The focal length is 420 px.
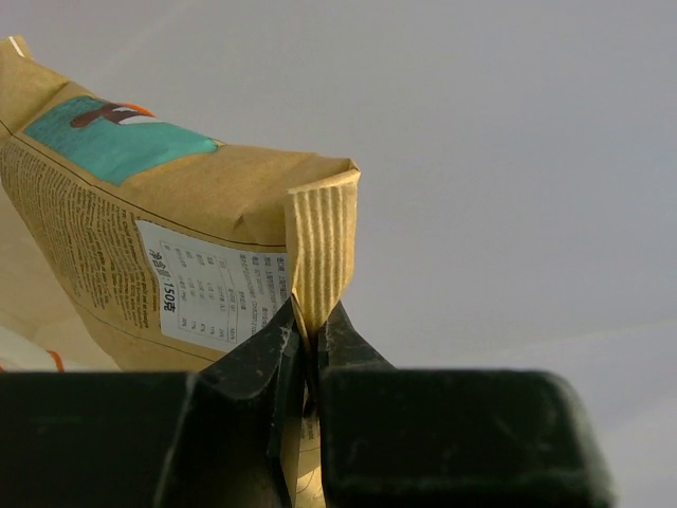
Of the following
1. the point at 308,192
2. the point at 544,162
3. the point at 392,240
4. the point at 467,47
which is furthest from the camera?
the point at 392,240

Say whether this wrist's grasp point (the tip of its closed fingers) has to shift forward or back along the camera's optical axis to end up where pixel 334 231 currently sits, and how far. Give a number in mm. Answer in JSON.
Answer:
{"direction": "back", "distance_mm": 27}

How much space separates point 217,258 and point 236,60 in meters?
0.362

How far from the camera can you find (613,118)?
1.564ft

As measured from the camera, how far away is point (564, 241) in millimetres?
632

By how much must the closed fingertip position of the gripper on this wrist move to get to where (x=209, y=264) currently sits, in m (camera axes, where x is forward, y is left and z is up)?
(0.022, 0.044, 0.014)

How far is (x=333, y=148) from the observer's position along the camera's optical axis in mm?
532

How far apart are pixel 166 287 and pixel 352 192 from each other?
11.1cm

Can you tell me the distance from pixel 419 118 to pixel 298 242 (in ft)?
1.376

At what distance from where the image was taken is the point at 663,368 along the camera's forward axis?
70.9cm

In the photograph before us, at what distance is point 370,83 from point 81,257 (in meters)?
0.359

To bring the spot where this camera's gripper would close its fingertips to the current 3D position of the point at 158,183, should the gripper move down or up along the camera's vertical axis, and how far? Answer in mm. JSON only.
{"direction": "up", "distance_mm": 49}

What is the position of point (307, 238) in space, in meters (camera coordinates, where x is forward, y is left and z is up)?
(0.120, 0.007, 0.006)

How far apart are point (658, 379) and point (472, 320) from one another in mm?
316

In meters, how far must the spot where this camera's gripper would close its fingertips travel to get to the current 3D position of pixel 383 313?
0.687

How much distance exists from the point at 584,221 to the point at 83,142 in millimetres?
633

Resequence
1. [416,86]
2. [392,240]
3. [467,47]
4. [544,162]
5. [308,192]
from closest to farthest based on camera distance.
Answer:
[308,192]
[467,47]
[416,86]
[544,162]
[392,240]

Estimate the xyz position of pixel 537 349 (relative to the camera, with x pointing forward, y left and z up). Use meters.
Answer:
(0.840, -0.423, -0.187)

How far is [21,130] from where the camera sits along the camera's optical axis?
22.2 centimetres

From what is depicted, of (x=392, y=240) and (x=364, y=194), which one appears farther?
(x=392, y=240)

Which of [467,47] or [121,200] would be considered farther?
[467,47]

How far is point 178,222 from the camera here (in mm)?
172

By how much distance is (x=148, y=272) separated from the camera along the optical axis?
0.191 m

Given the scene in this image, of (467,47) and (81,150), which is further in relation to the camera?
(467,47)

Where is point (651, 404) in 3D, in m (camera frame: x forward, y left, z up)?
(0.692, -0.540, -0.247)

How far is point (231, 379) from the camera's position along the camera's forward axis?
2.94 inches

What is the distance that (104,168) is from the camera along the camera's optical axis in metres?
0.195
